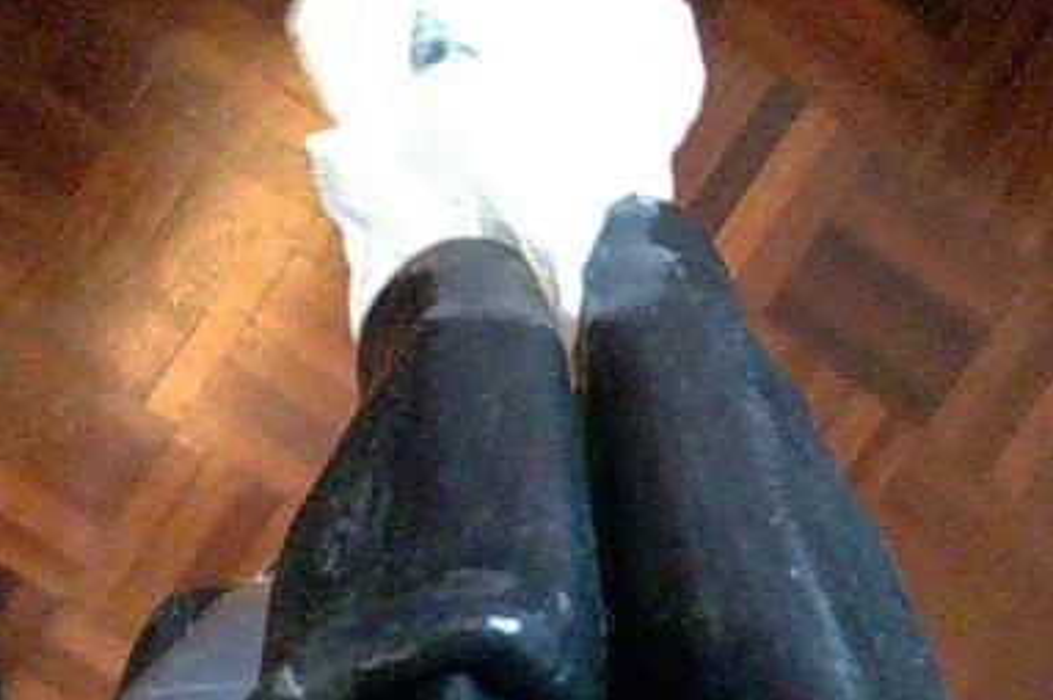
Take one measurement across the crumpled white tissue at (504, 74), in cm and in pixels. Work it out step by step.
Actual span ≈ 3.6 cm
Edges: (317, 96), (701, 53)
Span in pixels = √((701 − 317)² + (96 − 53)²) = 386 px
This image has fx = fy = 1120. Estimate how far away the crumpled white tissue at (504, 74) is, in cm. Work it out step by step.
Distance = focal length × actual span ÷ span in pixels = 1120 × 3.6 ÷ 386 = 10.4 cm
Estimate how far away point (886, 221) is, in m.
0.70
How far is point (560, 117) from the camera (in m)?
0.09
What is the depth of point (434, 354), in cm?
6.3
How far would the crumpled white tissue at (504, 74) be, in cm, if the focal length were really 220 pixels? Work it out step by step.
Distance = focal length × actual span ÷ span in pixels = 220 × 3.6 ÷ 386 = 2.1 cm
